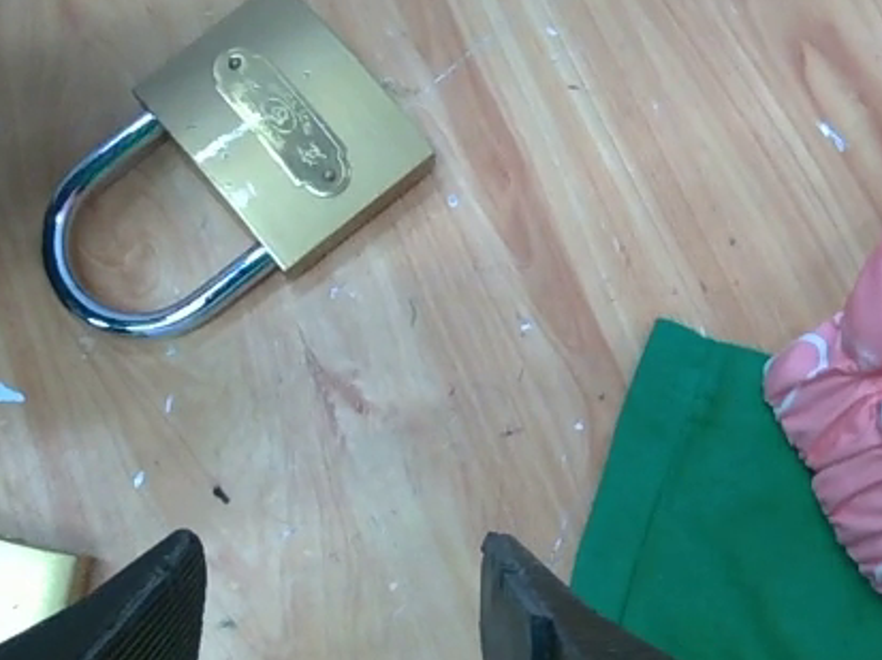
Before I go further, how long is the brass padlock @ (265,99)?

~98mm

